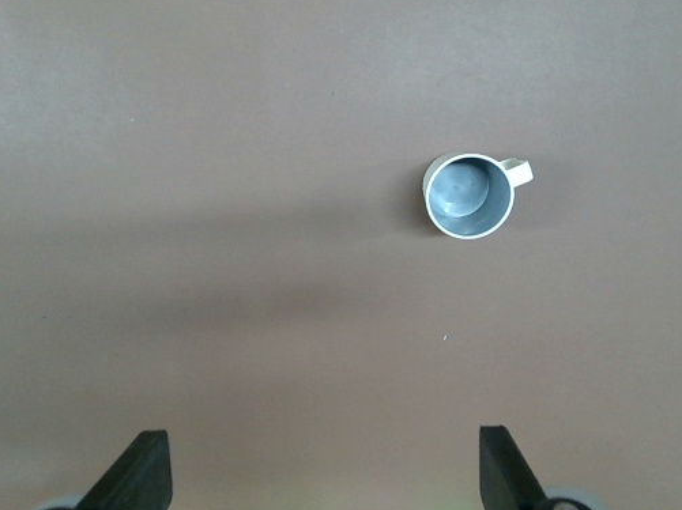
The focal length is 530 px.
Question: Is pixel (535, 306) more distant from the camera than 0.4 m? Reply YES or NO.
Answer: YES

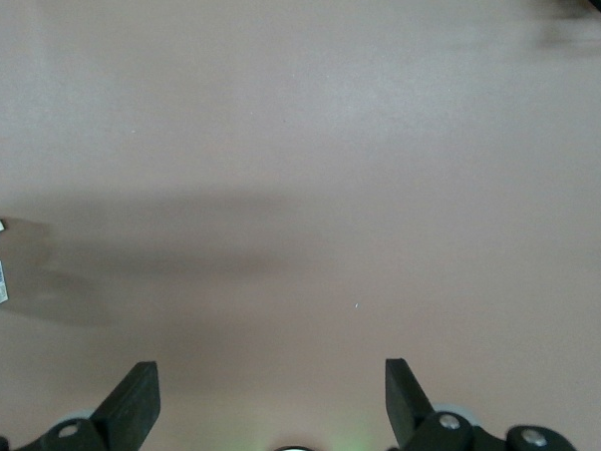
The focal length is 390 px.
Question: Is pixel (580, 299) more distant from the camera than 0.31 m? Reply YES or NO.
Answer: YES

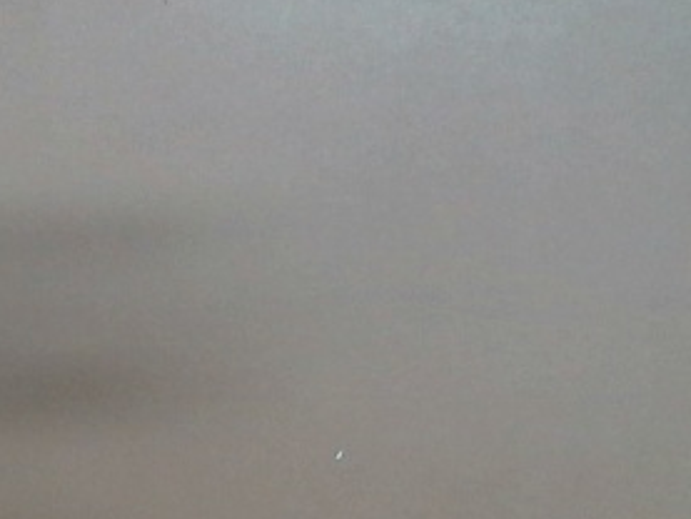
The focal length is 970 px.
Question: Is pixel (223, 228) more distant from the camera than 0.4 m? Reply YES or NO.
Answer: YES

